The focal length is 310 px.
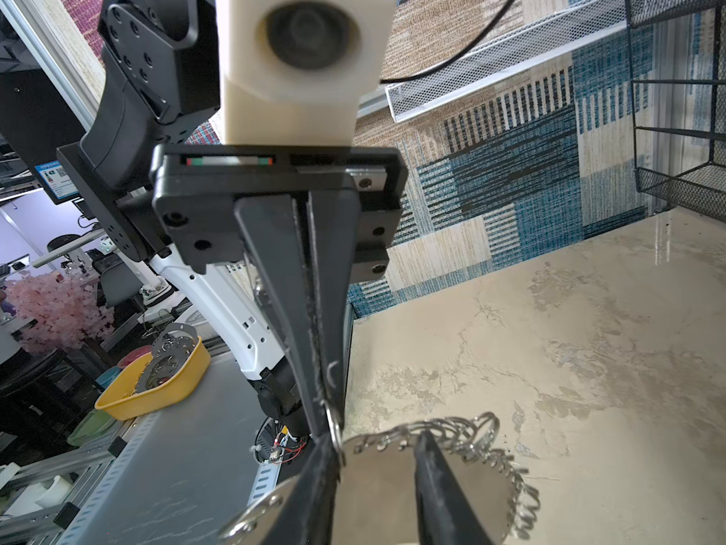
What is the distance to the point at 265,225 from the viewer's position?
0.111 metres

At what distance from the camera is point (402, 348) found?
58.4cm

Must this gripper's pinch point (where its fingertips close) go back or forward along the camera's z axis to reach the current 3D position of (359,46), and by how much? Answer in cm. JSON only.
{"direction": "back", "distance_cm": 2.8}

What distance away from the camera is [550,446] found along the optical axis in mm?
349

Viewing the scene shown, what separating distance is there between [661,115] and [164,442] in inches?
45.41

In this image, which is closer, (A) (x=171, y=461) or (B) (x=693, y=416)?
(B) (x=693, y=416)

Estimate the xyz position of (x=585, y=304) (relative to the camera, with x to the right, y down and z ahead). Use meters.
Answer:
(0.366, 0.049, 0.487)

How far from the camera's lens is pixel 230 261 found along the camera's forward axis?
15.1 centimetres

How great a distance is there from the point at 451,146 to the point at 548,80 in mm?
202

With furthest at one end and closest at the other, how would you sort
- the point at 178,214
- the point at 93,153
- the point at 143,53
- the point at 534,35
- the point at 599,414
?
the point at 534,35, the point at 599,414, the point at 93,153, the point at 143,53, the point at 178,214

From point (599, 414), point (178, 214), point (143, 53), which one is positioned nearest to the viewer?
point (178, 214)

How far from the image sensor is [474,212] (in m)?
0.674

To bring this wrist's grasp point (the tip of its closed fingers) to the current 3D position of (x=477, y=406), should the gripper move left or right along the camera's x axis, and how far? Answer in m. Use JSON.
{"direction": "right", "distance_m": 0.158}

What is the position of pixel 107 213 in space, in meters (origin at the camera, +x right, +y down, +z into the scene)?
(-0.270, -0.059, 0.338)

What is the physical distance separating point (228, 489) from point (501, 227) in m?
0.696

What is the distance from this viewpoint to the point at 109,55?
204mm

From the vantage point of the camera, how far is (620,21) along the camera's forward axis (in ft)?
1.512

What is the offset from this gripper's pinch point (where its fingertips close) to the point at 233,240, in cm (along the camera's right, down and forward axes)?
(-5.9, -6.2, 4.0)

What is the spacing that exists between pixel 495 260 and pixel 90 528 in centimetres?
90.6

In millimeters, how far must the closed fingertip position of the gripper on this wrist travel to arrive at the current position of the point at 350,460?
46

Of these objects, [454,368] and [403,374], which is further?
[403,374]

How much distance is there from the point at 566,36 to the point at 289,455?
0.771m

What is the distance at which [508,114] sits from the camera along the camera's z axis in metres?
0.581

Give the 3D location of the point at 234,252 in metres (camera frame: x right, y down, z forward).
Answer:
(-0.058, -0.009, 0.143)

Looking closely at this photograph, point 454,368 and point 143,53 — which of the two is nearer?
point 143,53

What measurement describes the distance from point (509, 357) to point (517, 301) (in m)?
0.129

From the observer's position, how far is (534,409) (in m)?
0.390
